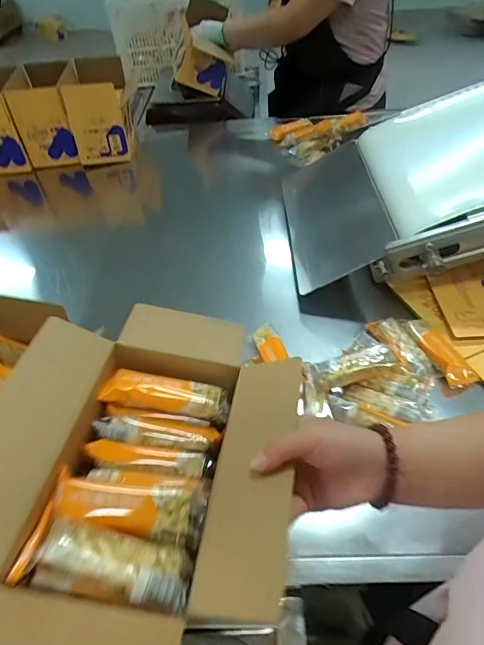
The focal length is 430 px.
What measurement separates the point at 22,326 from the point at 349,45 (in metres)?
1.176

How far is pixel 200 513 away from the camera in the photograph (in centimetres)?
37.3

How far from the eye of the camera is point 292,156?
1.114 m

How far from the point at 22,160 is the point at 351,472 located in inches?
45.71

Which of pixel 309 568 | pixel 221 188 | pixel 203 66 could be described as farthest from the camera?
pixel 221 188

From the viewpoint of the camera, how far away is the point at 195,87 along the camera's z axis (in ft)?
4.076

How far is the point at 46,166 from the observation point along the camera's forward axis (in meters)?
1.151

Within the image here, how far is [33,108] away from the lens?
104.0 cm

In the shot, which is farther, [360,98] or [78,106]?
[360,98]

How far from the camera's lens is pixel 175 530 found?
14.02 inches

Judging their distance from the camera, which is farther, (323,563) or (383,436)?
(323,563)

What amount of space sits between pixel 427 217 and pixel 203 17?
2.850 ft

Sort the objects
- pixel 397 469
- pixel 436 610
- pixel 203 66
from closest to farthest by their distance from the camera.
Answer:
pixel 397 469, pixel 436 610, pixel 203 66

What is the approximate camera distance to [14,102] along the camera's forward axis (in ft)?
3.384

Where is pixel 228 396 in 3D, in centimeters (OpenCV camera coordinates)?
(-1.5, 7.8, 45.7)

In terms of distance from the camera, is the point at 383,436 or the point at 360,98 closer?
the point at 383,436

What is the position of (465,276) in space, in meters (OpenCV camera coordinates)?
(0.397, -0.081, 0.765)

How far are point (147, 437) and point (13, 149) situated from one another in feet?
3.292

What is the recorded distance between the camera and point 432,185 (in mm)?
1016

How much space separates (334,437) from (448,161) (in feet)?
2.615

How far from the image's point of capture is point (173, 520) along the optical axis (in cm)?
35.8

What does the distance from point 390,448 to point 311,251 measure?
943 mm

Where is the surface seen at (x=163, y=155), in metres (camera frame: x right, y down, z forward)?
(-0.282, -0.599, 1.549)
